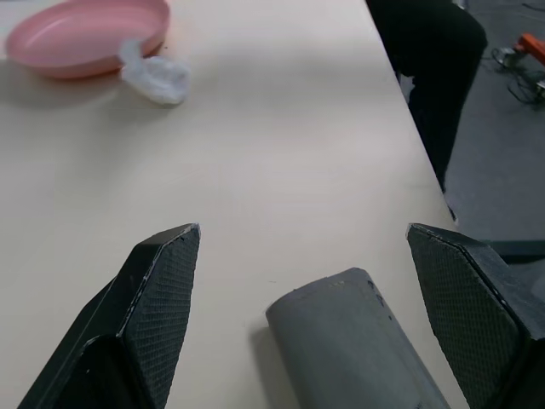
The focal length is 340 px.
Q: Depth to the spot at (493, 313), please. Spell it out.
A: six centimetres
Q: Between the spot at (272, 278) and the spot at (250, 360), which is further from where the shot was taken?
A: the spot at (272, 278)
Q: Tell me how far into the scene the spot at (208, 106) sits, measured from the camera. Spell it out.
A: thirty-one centimetres
Q: From the camera, how far is the spot at (220, 80)? Spell it out.
A: thirty-three centimetres
Q: How far away from the viewer does the spot at (255, 76) sit? Spell it out.
A: thirty-four centimetres
Q: please estimate depth for the spot at (10, 50)
Spell it out.
A: thirty-seven centimetres
